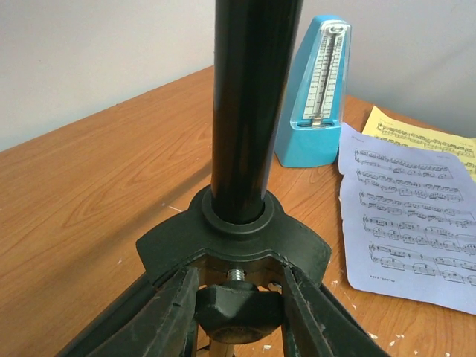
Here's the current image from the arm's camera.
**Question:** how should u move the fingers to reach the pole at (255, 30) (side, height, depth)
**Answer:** right 0.1 inches / up 2.9 inches / back 0.1 inches

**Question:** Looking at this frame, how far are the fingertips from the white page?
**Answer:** 16.0 inches

